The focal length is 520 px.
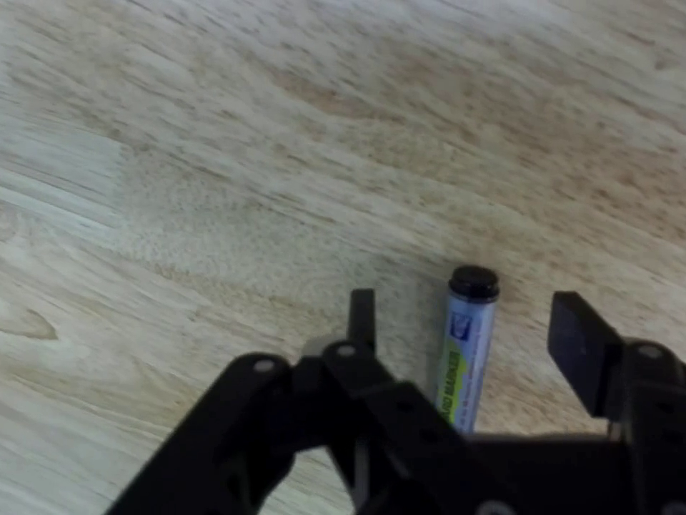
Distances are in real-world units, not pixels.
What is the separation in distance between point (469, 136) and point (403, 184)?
0.029 meters

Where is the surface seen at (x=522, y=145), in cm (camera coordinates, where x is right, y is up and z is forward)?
(6.0, 3.8, 17.4)

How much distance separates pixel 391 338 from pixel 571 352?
0.271 feet

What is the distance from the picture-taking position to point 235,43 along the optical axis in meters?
0.185

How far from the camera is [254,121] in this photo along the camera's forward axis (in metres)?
0.194

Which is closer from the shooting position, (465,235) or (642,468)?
(642,468)

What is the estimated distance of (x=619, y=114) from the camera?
16.2cm

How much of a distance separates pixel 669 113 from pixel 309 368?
0.444 feet

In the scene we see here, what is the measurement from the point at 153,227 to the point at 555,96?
163mm

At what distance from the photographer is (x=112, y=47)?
19.7cm

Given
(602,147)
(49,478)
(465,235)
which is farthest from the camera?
(49,478)

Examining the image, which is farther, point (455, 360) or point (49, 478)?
point (49, 478)

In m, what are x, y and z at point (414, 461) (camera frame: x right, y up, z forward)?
(0.011, -0.032, 0.081)

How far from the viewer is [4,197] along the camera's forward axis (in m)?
0.237

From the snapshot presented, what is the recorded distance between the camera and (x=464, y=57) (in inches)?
6.60

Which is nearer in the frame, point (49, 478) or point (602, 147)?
point (602, 147)

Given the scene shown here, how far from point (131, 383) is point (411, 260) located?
0.516 feet

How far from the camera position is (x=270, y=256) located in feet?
0.706

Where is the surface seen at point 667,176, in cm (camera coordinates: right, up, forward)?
(10.6, 2.6, 16.6)

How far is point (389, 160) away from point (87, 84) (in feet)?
0.390

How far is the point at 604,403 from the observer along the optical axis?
0.426 ft

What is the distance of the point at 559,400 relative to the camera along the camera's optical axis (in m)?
0.208

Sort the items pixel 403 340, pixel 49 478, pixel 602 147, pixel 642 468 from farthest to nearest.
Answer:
1. pixel 49 478
2. pixel 403 340
3. pixel 602 147
4. pixel 642 468
